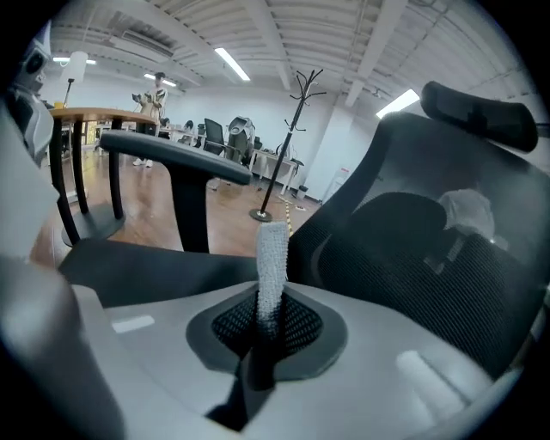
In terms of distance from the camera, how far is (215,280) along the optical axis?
19.3cm

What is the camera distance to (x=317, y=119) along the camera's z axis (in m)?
2.724

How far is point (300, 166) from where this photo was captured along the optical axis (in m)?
3.175

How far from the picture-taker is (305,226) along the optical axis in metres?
0.273

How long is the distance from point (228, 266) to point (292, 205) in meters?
2.232

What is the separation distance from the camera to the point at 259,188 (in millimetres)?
2624

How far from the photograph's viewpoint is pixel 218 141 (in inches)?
69.12

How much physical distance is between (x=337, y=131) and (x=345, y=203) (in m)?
3.453

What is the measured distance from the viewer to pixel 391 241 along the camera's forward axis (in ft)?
0.513

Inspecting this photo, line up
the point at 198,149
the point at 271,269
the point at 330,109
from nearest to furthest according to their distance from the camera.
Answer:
1. the point at 271,269
2. the point at 198,149
3. the point at 330,109

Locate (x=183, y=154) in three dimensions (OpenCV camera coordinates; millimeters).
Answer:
(-117, -82, 142)

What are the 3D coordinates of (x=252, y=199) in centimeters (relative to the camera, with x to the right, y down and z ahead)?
(-30.7, -25.5, 196.0)

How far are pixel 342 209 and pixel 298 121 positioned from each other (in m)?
3.580

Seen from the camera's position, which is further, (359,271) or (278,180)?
(278,180)

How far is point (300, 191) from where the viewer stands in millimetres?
3150

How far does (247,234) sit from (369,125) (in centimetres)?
385.7

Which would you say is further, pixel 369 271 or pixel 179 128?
pixel 179 128

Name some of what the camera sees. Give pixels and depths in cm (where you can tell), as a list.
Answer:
- mesh backrest (430, 259)
- cloth (271, 259): 8.9 cm
